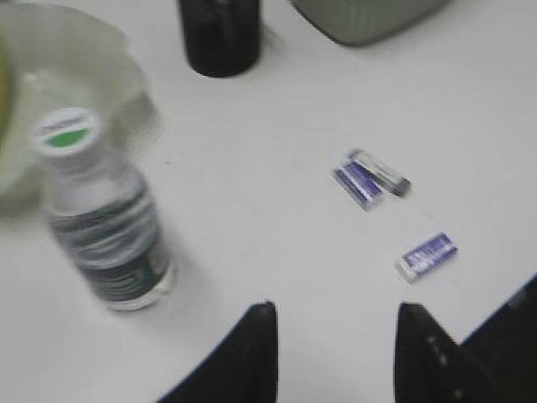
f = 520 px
How far should the hand move laterally to line up with the bottle at pixel (103, 217)?
A: 5 in to the left
B: 5 in to the right
Answer: A
The bottle at pixel (103, 217): still ahead of the fingertips after they advance 3 in in the direction they face?
A: No
B: Yes
Answer: B
